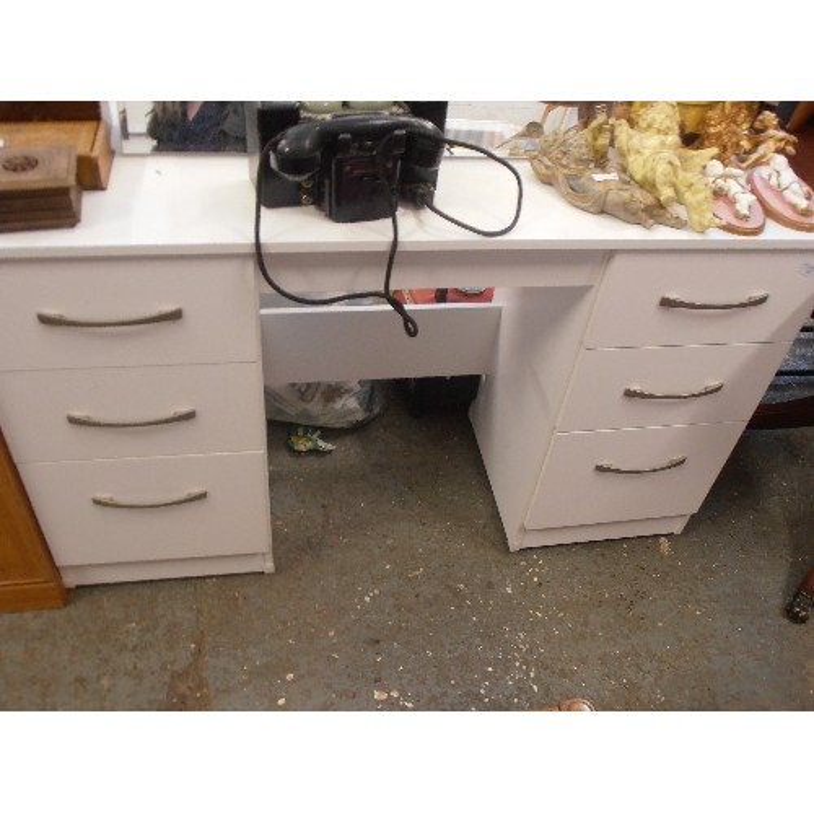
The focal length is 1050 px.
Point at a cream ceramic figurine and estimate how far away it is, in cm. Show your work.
Pixel: (596, 176)
Edges: (541, 139), (678, 228)
Apparent size = √((678 - 541)² + (228 - 139)²) = 163 px
Actual size ≈ 24.0 cm
Distance = focal length · actual size / apparent size = 1050 · 24.0 / 163 = 154.6 cm
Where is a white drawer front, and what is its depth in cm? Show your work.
Pixel: (150, 528)
Edges: (36, 512), (267, 502)
Apparent size = √((267 - 36)² + (512 - 502)²) = 231 px
Actual size ≈ 37.0 cm
Distance = focal length · actual size / apparent size = 1050 · 37.0 / 231 = 168.2 cm
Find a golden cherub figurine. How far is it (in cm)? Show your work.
Pixel: (666, 161)
Edges: (637, 116), (712, 225)
Apparent size = √((712 - 637)² + (225 - 116)²) = 132 px
Actual size ≈ 19.1 cm
Distance = focal length · actual size / apparent size = 1050 · 19.1 / 132 = 151.9 cm
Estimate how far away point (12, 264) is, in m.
1.343
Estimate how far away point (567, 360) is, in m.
1.646
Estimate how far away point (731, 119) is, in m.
1.611
